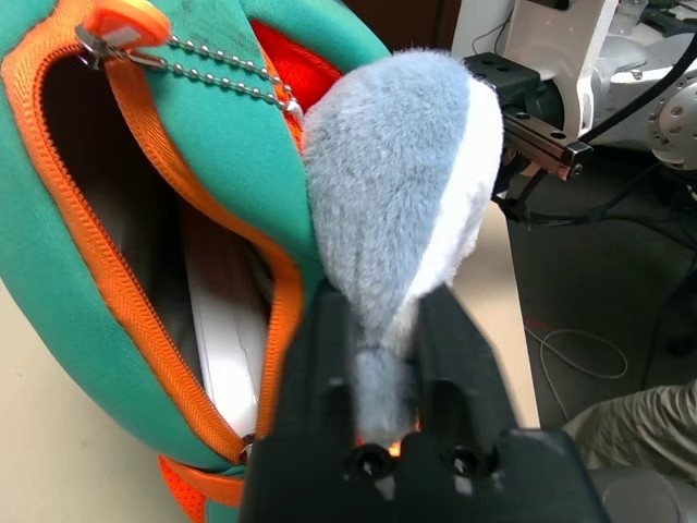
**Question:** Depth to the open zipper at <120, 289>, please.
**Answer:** 103 millimeters

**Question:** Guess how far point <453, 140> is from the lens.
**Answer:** 93 millimeters

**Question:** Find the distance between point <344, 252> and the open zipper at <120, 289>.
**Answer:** 56 millimeters

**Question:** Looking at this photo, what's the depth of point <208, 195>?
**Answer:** 102 millimeters

